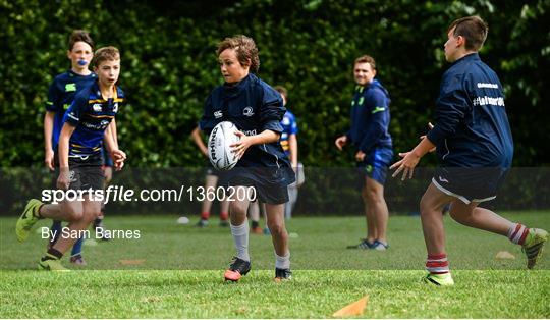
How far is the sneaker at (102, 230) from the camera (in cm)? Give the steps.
Edges: (98, 218), (104, 240)
Actual size parallel to the image plane: about 23.9 cm
Size in pixels = sqrt((104 - 98)^2 + (240 - 218)^2) = 23 px
Focal length: about 1940 px
Distance from the camera = focal length * actual size / size in pixels = 1940 * 23.9 / 23 = 2015.9 cm
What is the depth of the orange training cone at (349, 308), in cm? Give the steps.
Edges: (332, 316), (368, 296)
Actual size parallel to the image plane: about 20.4 cm
Size in pixels = sqrt((368 - 332)^2 + (316 - 296)^2) = 41 px
Distance from the camera = focal length * actual size / size in pixels = 1940 * 20.4 / 41 = 965.3 cm
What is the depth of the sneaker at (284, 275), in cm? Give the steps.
Edges: (274, 274), (292, 274)
Actual size parallel to the image plane: about 11.3 cm
Size in pixels = 292 - 274 = 18 px
Distance from the camera = focal length * actual size / size in pixels = 1940 * 11.3 / 18 = 1217.9 cm
